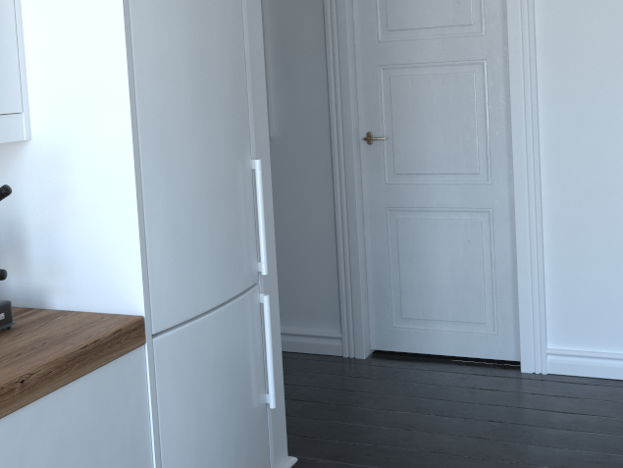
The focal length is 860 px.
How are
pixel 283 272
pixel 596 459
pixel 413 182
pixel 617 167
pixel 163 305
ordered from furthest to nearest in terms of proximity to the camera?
pixel 283 272 → pixel 413 182 → pixel 617 167 → pixel 596 459 → pixel 163 305

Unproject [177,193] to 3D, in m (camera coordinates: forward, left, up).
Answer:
(2.31, 0.36, 0.11)

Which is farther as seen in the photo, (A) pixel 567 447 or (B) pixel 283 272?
(B) pixel 283 272

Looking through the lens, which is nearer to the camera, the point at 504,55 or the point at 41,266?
the point at 41,266

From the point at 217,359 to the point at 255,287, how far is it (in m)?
0.31

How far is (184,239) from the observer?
92.5 inches

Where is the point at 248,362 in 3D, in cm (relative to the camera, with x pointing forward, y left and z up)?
(270, 19, -39)

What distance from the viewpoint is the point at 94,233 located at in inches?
88.8

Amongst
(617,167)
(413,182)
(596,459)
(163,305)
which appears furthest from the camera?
(413,182)

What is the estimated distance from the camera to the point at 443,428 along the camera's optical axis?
3.61 m

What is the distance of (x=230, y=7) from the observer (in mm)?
2527

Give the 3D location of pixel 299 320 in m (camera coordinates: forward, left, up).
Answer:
(4.66, 0.06, -0.45)

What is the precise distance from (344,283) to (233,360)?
192 centimetres

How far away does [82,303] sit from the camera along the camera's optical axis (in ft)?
7.59

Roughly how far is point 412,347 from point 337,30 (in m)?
1.65

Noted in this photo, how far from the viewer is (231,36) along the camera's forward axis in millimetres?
2537

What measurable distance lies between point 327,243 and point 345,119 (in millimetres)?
663

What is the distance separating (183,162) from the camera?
233 cm

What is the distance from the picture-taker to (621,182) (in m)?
3.83

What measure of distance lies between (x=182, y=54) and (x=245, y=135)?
425 millimetres

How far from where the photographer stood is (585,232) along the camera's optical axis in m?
3.94

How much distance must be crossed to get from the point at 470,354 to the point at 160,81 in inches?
103

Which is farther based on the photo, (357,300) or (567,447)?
(357,300)
